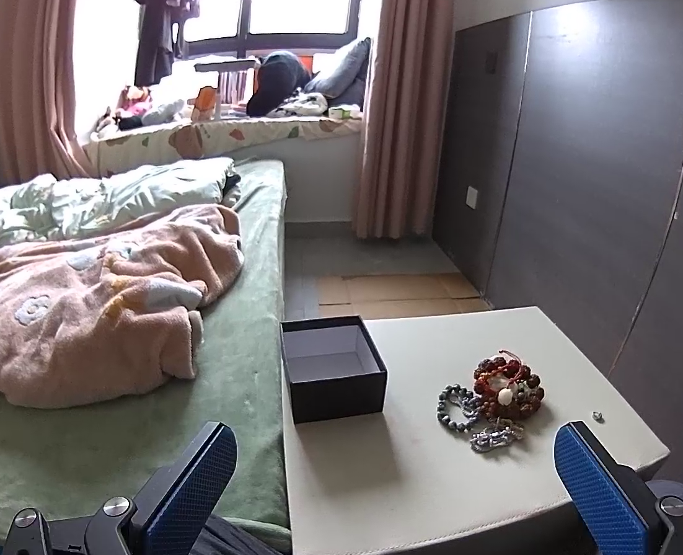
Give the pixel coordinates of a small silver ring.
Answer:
(598, 413)

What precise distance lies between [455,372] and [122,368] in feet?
1.353

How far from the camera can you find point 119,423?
365 millimetres

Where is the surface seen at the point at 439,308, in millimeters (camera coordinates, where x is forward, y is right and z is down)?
(1429, 376, 118)

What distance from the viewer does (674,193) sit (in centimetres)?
56.2

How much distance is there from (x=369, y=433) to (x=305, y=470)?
0.266ft

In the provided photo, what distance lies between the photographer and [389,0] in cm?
138.6

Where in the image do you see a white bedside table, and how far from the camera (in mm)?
(421, 477), 319 mm

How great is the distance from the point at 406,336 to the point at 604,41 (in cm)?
94.2

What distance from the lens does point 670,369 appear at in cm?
57.1

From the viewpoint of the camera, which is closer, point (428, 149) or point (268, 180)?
point (268, 180)

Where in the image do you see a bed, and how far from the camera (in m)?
(82,415), 0.364 m

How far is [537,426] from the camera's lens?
0.366m

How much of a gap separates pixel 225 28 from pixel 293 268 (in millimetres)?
1954

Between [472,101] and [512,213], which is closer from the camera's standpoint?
[512,213]

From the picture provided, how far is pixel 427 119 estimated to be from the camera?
5.567ft

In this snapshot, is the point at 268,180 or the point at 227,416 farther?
the point at 268,180

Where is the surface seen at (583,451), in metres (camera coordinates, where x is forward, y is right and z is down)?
(0.081, 0.066, 0.047)

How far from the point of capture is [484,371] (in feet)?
1.380

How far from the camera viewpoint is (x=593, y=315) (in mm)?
846
